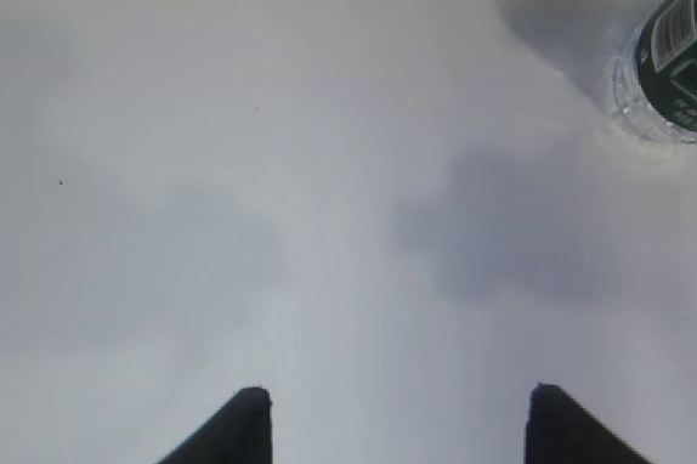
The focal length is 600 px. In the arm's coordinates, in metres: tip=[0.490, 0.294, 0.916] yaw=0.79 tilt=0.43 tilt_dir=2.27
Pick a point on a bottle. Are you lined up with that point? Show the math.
Bottle: pixel (695, 73)
Where the gripper would land: (381, 361)
Gap right in the picture ≈ 0.106 m
Gap up in the picture ≈ 0.106 m
Picture right, in the arm's axes = (cos(yaw), sin(yaw)) = (cos(0.79), sin(0.79)) = (0.704, 0.710)
Picture up, in the arm's axes = (-sin(yaw), cos(yaw)) = (-0.710, 0.704)
Move = gap right * picture right + gap up * picture up = 0.106 * (0.704, 0.710) + 0.106 * (-0.710, 0.704) = (-0.001, 0.150) m
Target = tip + move = (0.490, 0.294) + (-0.001, 0.150) = (0.489, 0.444) m
Distance to move = sqrt((-0.001)^2 + 0.150^2) = 0.150 m
Lined up (within 0.02 m)? 0.150 >= 0.02, so no
